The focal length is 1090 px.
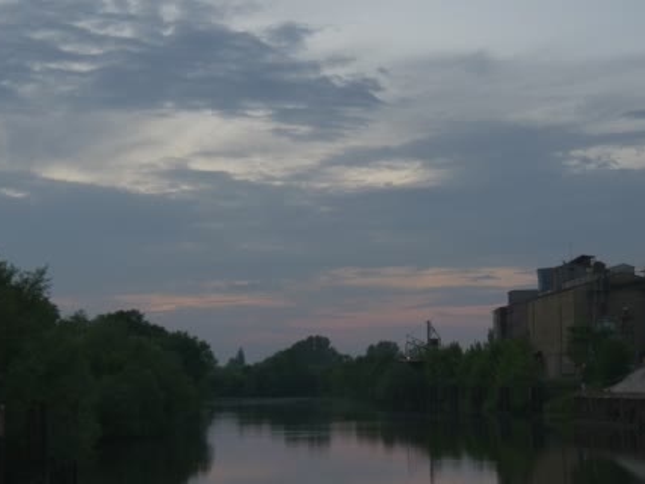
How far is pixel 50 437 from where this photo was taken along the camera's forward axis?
158ft

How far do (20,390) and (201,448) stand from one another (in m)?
31.8

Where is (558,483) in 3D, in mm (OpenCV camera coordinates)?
(11253, 11504, 52149)

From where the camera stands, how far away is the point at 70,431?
161 feet

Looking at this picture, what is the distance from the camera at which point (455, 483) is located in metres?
53.1

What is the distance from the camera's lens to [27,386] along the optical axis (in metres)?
46.1

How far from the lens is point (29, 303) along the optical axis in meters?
49.8

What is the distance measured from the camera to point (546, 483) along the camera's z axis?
5230 cm

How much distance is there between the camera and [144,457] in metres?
67.4

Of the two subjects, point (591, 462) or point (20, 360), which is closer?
point (20, 360)

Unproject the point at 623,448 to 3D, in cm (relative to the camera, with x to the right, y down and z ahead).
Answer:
(1959, 1343, 7117)

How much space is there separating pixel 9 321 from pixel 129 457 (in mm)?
22125

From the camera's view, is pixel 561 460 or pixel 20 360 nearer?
pixel 20 360

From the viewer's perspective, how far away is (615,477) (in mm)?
53843

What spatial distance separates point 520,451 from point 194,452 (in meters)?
21.4

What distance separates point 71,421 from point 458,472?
21.1 meters

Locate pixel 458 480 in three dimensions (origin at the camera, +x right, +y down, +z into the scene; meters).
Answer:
(6.78, 11.87, 54.48)

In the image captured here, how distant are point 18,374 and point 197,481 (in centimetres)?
1244

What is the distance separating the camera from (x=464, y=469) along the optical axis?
5967cm

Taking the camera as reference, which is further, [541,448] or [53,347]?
[541,448]

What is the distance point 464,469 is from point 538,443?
19.7 meters
